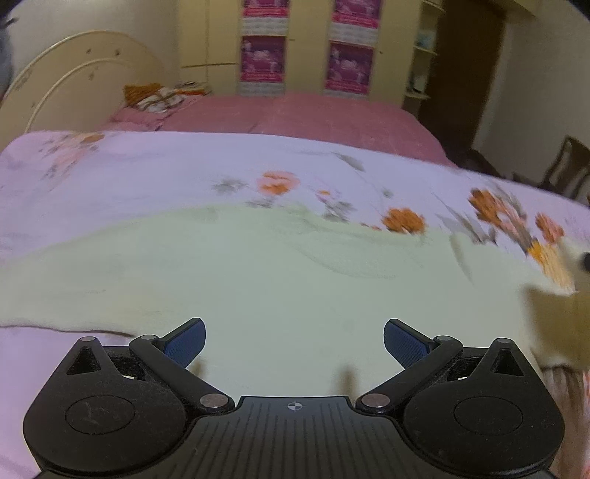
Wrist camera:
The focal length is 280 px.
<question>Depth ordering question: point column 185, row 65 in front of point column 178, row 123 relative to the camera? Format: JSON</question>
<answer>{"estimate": false}</answer>
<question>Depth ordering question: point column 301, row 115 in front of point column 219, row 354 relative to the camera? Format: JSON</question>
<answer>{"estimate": false}</answer>
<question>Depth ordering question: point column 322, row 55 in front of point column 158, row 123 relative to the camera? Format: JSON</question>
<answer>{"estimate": false}</answer>
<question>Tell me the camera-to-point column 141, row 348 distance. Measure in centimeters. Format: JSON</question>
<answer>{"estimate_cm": 8}</answer>
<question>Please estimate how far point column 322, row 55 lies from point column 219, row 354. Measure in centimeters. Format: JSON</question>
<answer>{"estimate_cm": 249}</answer>
